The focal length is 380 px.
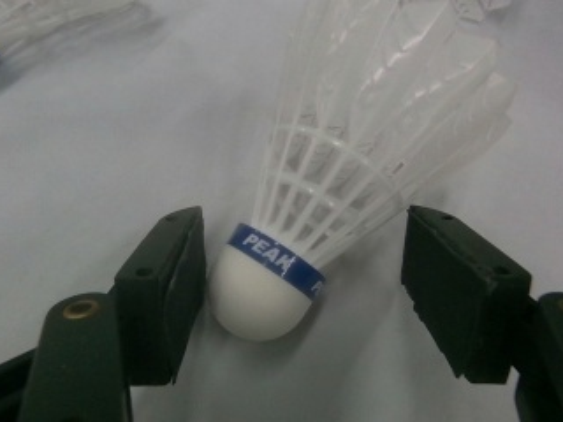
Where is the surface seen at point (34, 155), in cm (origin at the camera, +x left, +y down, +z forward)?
(7.8, -1.8, 11.8)

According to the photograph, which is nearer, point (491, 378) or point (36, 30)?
point (491, 378)

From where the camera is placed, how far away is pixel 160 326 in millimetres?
64

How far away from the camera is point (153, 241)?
7.6cm

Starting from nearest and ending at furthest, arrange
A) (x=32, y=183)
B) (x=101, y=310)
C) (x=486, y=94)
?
(x=101, y=310), (x=486, y=94), (x=32, y=183)

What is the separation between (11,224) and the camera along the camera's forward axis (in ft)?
0.351

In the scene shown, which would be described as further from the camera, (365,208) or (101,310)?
(365,208)

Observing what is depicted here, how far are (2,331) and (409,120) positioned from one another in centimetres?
11.2

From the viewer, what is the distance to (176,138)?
12.8cm

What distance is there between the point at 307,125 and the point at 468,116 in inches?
1.43

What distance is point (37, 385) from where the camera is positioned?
0.047m

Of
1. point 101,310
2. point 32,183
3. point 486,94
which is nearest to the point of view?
point 101,310

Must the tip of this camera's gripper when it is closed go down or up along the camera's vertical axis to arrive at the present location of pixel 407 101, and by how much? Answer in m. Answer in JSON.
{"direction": "up", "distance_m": 0.032}

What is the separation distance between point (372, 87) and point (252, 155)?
0.177ft

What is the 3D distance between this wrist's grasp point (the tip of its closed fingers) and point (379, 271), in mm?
26

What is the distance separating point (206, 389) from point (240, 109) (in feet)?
0.300

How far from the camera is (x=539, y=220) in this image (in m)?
0.132

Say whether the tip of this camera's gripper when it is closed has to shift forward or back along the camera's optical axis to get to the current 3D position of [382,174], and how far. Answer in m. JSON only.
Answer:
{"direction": "back", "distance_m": 0.027}

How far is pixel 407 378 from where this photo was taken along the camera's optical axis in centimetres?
10.3

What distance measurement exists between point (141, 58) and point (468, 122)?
0.379 feet

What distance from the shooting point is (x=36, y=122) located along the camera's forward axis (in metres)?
0.123

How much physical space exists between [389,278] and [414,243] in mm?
28

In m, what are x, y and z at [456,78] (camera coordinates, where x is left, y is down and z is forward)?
(-0.038, -0.029, 0.084)

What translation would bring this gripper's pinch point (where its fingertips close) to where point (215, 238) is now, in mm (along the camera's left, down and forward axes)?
(25, 1, 0)

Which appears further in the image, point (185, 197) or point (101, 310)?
point (185, 197)

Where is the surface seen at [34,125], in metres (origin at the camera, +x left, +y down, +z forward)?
(0.082, -0.028, 0.122)

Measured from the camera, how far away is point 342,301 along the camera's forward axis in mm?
110
